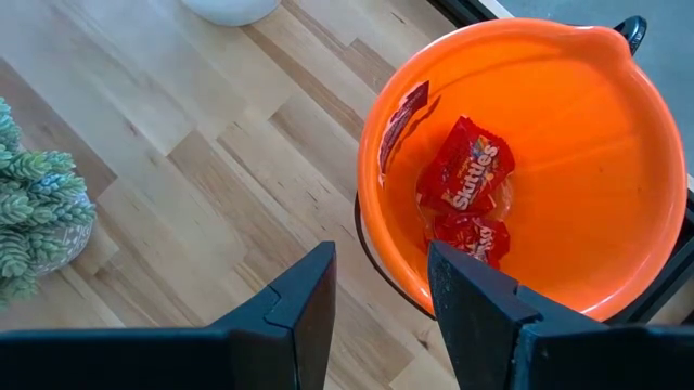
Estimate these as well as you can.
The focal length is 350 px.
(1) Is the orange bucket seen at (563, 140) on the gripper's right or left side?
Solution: right
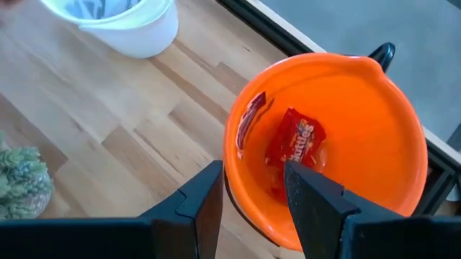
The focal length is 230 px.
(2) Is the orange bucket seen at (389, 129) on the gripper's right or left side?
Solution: right
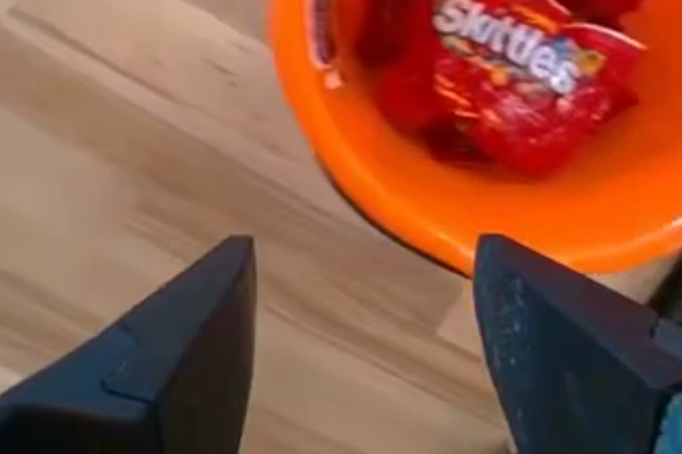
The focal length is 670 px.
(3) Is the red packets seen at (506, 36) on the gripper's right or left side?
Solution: right
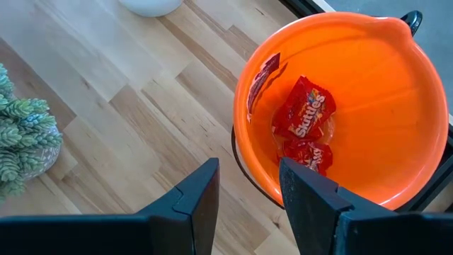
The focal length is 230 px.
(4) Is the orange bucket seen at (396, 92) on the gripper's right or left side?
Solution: right
